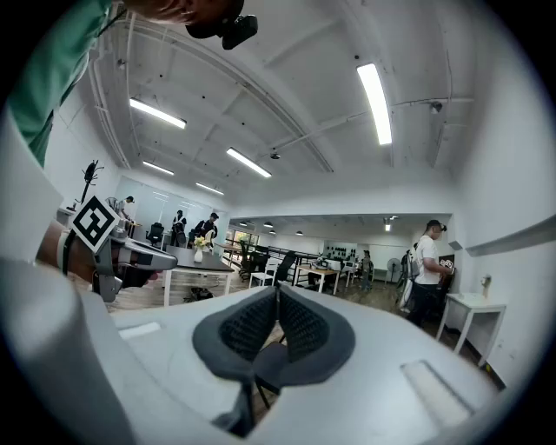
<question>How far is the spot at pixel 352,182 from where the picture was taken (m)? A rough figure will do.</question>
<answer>3.0</answer>
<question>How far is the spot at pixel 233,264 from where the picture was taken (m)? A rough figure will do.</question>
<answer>5.4</answer>
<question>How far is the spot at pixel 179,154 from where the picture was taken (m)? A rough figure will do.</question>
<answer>4.1</answer>
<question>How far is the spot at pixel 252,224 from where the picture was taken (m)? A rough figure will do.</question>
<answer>6.2</answer>
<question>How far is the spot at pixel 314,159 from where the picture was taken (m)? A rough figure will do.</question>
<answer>3.2</answer>
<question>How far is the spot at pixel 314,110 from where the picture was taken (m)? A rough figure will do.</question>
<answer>1.9</answer>
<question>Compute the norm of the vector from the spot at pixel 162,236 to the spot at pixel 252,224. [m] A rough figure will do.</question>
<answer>3.8</answer>
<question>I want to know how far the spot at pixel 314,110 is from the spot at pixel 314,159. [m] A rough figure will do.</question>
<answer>1.3</answer>
